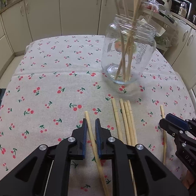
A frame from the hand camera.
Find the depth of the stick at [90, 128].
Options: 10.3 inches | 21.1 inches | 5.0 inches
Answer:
5.0 inches
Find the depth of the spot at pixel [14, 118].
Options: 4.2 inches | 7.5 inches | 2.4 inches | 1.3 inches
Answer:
4.2 inches
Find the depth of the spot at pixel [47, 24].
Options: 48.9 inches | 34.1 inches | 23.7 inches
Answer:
23.7 inches
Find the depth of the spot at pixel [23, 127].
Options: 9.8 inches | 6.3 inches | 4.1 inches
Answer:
4.1 inches
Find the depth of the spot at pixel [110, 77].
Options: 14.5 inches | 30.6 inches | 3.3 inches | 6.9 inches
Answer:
6.9 inches
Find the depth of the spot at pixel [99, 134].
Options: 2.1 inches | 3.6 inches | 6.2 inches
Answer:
3.6 inches
